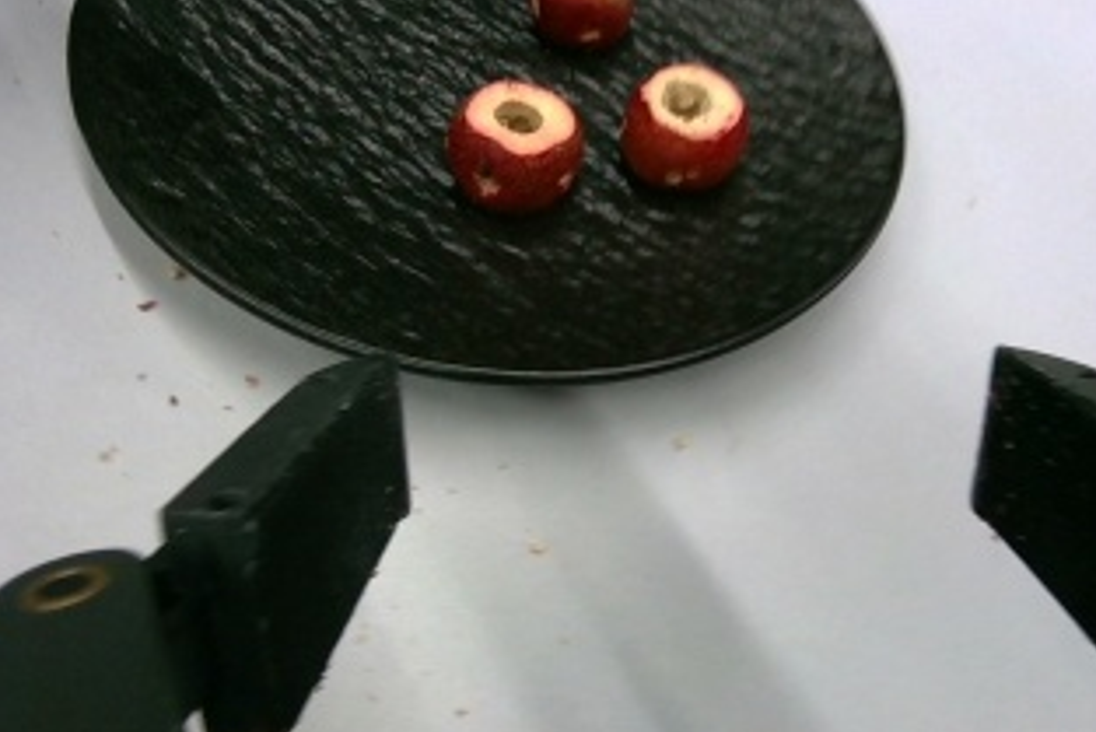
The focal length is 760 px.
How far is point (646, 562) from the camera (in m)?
0.154
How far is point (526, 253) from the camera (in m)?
0.173
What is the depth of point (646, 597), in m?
0.150
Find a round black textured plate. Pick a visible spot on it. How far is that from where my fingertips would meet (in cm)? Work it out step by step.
Where the fingertips would meet: at (681, 393), depth ≈ 11.2 cm
Round black textured plate: at (292, 40), depth ≈ 19.3 cm
Ahead = object depth - fingertip depth = 19.3 - 11.2 = 8.1 cm
Right of the fingertips ≈ -9.3 cm
Down from the fingertips ≈ -8.4 cm
Straight-line distance = √(ahead² + right² + down²) = √(8.1² + (-9.3)² + (-8.4)²) = 14.9 cm
